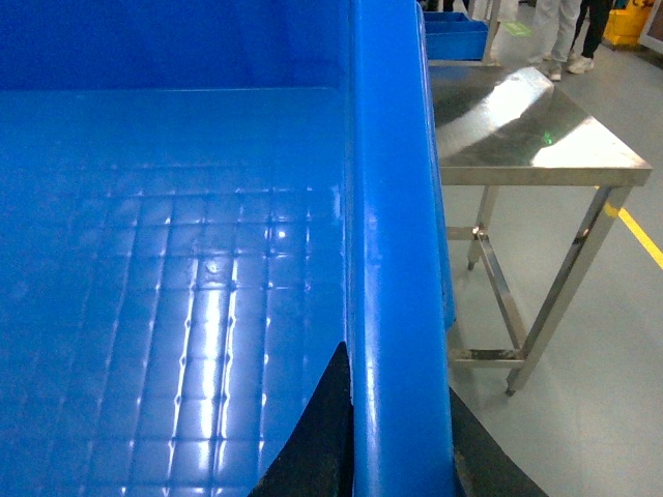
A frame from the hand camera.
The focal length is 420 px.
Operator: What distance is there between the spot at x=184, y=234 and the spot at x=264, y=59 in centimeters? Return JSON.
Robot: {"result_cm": 12.2}
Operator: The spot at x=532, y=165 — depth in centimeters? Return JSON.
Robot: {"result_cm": 76.4}
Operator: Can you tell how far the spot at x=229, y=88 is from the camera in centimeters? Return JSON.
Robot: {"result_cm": 28.9}
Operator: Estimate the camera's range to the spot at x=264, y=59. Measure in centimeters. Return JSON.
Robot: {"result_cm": 26.3}
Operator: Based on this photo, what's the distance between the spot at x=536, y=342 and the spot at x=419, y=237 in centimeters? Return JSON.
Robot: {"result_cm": 120.7}
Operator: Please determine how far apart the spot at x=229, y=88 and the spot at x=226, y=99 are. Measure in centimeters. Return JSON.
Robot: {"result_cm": 0.9}
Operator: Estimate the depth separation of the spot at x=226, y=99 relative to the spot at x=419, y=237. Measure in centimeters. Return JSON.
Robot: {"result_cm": 21.0}
